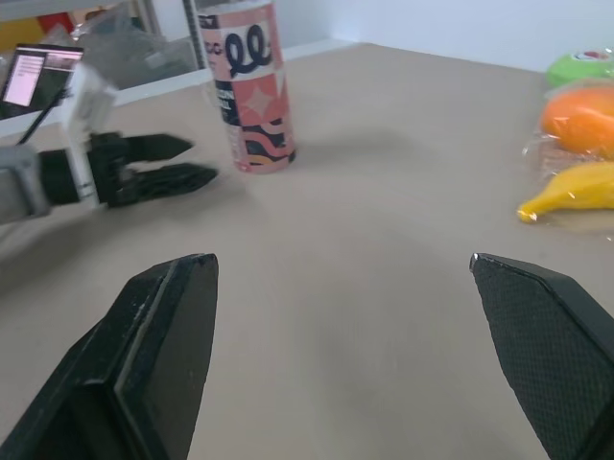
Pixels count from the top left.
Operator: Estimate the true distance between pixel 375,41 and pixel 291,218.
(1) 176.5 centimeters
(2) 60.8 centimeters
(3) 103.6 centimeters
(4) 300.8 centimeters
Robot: (2)
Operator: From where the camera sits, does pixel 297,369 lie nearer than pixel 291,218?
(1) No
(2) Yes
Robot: (2)
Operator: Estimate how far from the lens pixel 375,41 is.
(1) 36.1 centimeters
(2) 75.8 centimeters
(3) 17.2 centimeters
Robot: (2)
